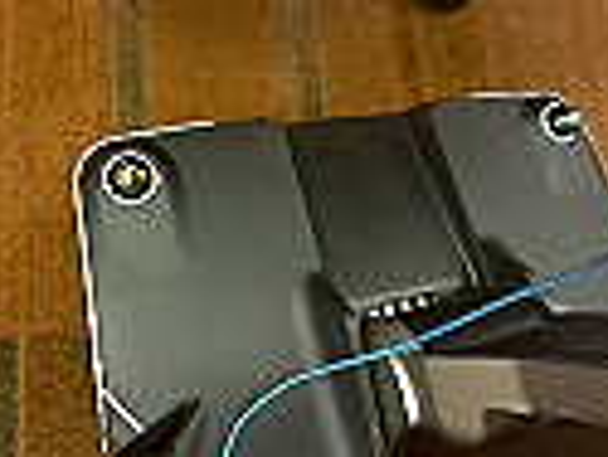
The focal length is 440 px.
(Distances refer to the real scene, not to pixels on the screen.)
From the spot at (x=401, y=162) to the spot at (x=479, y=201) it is 10.1 cm.
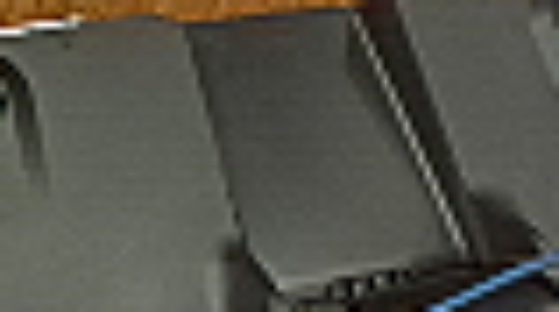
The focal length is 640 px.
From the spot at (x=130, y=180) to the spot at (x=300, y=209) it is 13.8 cm.
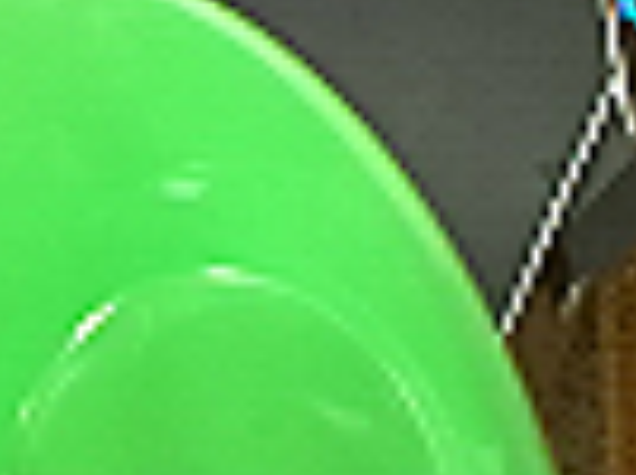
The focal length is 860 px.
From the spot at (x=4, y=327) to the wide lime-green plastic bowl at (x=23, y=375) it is 1.2 cm.
